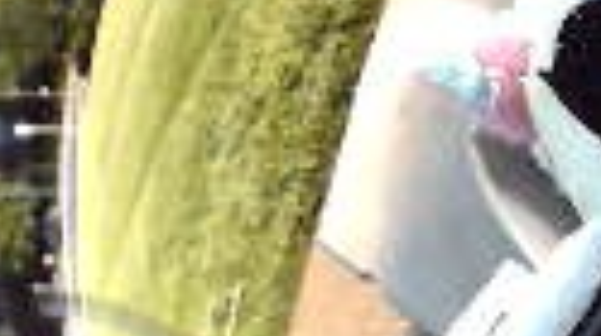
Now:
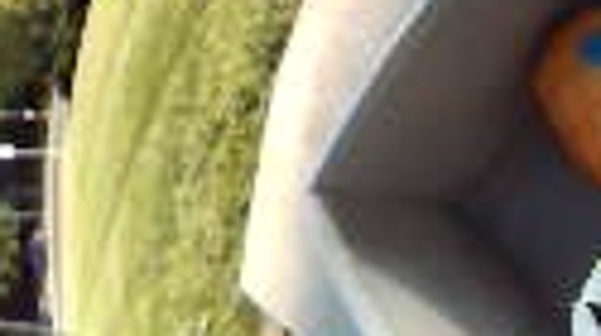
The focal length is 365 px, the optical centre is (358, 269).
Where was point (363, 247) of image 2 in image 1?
[499, 174]
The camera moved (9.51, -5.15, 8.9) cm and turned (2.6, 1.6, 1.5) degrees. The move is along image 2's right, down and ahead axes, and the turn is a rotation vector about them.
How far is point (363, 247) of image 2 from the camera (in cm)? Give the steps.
In image 1: (499, 174)
Lens distortion: too large to triangulate
Depth ≈ 17.7 cm
